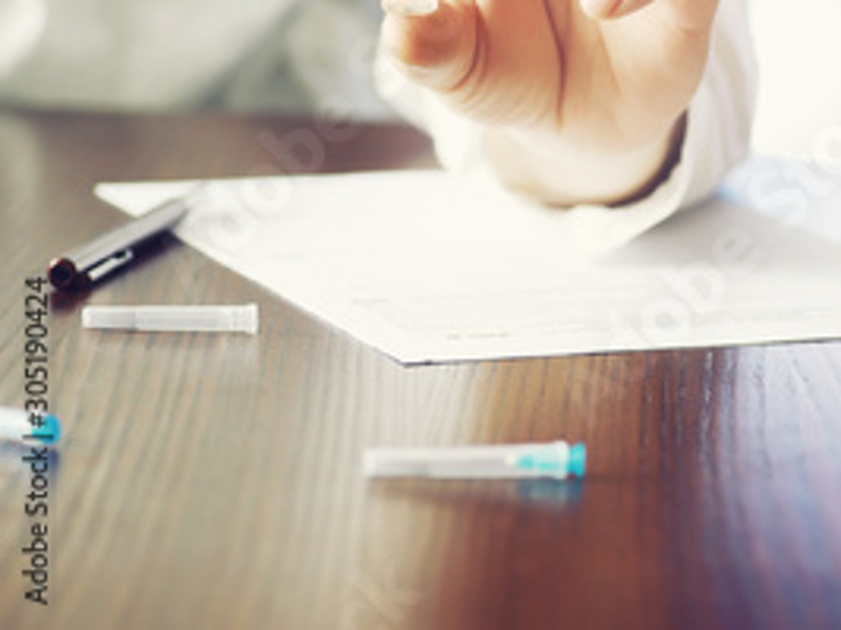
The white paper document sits 734 mm from the camera.
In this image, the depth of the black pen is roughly 711 mm.
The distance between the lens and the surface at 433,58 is 685 mm.
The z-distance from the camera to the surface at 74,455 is 562 mm.
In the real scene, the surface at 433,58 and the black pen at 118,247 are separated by 112 mm, point to point.
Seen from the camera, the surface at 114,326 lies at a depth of 651 mm.
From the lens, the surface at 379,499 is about 544 mm away.
